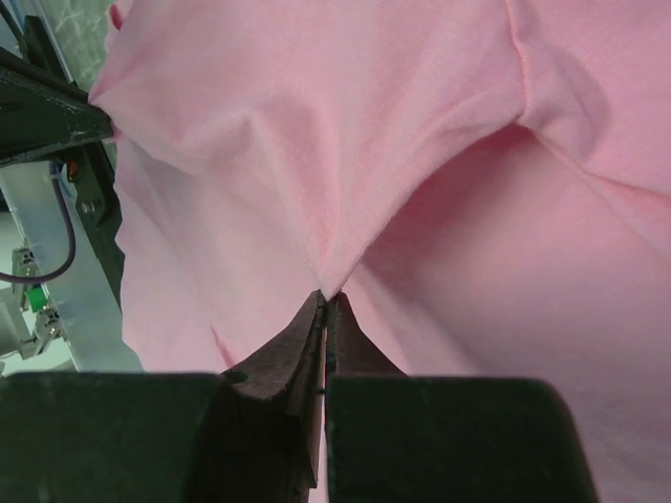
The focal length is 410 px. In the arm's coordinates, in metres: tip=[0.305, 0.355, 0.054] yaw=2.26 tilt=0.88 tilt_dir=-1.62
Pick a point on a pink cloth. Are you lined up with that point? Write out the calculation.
Pink cloth: pixel (402, 114)
Going straight down, the gripper lands at: (387, 273)
Error right in the picture ≈ 0.019 m
Error up in the picture ≈ 0.064 m
Picture right, in the arm's axes = (cos(yaw), sin(yaw)) = (cos(2.26), sin(2.26)) = (-0.636, 0.772)
Picture up, in the arm's axes = (-sin(yaw), cos(yaw)) = (-0.772, -0.636)
Move = error right × picture right + error up × picture up = 0.019 × (-0.636, 0.772) + 0.064 × (-0.772, -0.636) = (-0.061, -0.026) m
Goal = tip + move = (0.305, 0.355) + (-0.061, -0.026) = (0.244, 0.329) m
Length of the move = √((-0.061)² + (-0.026)²) = 0.066 m
Lined up (within 0.02 m)? 0.066 ≥ 0.02, so no
